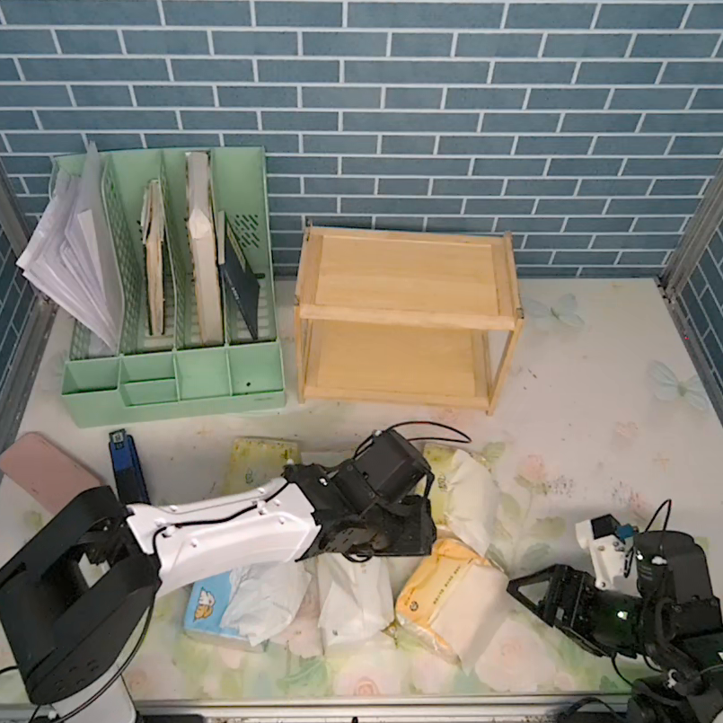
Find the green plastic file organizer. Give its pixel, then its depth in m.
(200, 315), 1.060 m
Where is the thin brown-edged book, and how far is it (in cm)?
(154, 208), 103.1 cm
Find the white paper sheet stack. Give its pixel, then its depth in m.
(75, 252), 0.903 m
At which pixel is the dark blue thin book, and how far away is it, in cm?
(242, 286), 104.4 cm
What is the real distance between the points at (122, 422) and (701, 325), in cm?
102.7
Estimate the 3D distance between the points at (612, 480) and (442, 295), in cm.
38.3
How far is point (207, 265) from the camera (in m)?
0.986
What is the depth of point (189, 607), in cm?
81.4
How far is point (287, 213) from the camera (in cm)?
116.3
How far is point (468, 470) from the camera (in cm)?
95.0
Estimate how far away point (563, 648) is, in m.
0.832
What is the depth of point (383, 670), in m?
0.814
